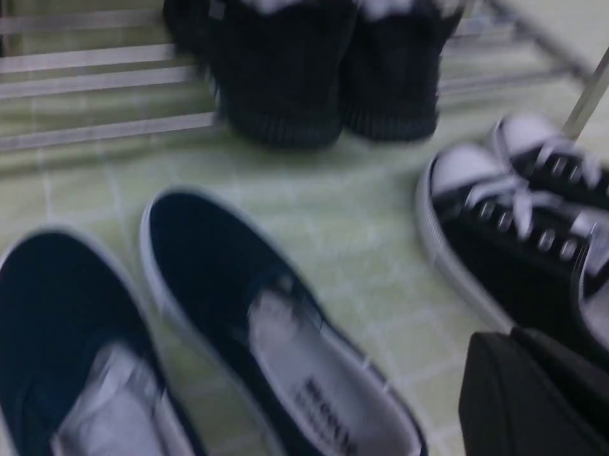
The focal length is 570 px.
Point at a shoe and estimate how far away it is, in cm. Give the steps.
Location: (233, 295)
Endpoints: (228, 374), (318, 304)
Size in pixels = sqrt((318 - 228)^2 + (374 - 304)^2) = 114 px
Physical size: about 6.8 cm
Distance = focal length * physical size / size in pixels = 570 * 6.8 / 114 = 34.0 cm
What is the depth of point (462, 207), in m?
0.434
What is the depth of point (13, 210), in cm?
44.4
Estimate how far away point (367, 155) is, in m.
0.562
